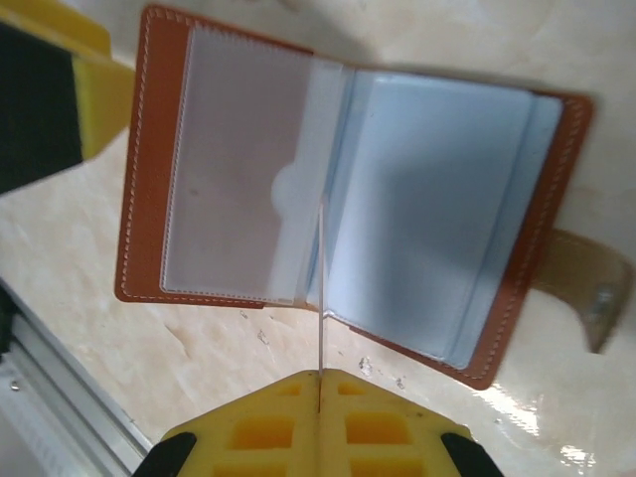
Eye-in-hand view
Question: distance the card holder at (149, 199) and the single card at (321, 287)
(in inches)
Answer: roughly 3.0 in

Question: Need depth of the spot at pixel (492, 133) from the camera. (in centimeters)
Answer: The camera is 12.6 cm from the spot at pixel (492, 133).

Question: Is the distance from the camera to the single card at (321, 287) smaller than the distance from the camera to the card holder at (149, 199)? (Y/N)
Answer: N

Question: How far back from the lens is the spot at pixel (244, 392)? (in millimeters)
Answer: 208 mm, roughly.

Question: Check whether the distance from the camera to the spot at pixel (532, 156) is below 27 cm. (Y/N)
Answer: Y

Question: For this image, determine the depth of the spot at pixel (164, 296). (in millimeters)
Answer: Estimated at 150 mm.

